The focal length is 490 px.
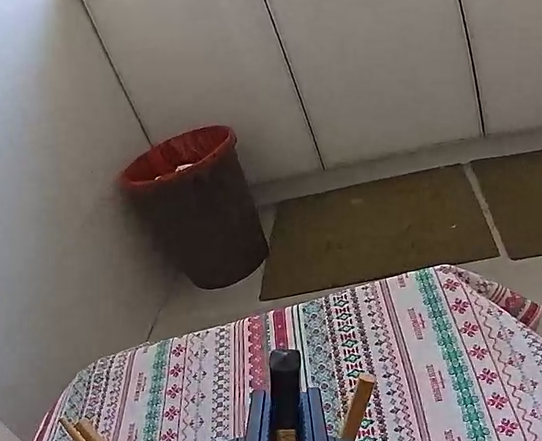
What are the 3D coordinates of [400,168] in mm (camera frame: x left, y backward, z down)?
(-326, -1199, -136)

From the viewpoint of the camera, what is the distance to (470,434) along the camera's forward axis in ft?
1.12

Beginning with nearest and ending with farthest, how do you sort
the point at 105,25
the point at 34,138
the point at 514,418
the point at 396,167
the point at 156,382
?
the point at 514,418
the point at 156,382
the point at 34,138
the point at 105,25
the point at 396,167

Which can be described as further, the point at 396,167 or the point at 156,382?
the point at 396,167

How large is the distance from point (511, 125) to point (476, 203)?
233mm

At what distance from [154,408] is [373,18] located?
0.88m

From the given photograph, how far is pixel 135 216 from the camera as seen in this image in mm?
1097

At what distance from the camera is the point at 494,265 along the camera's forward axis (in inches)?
33.68

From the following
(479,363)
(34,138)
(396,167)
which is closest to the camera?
(479,363)

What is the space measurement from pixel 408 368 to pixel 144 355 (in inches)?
12.46

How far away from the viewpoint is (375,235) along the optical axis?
106.0 cm

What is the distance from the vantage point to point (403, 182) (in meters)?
1.20

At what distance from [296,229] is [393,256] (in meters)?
0.28

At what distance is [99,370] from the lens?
570 mm

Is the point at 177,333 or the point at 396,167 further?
the point at 396,167

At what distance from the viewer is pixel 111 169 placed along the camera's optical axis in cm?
103.7

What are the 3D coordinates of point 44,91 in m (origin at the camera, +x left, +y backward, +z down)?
(0.439, -0.859, -0.264)

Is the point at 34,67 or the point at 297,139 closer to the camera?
the point at 34,67

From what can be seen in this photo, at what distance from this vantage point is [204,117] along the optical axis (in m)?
1.17

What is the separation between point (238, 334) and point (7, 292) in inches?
15.86

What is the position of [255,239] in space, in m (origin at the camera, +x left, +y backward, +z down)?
(0.035, -1.100, 0.043)

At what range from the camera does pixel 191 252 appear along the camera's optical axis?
1.05 metres

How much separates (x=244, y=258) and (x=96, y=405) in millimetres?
601
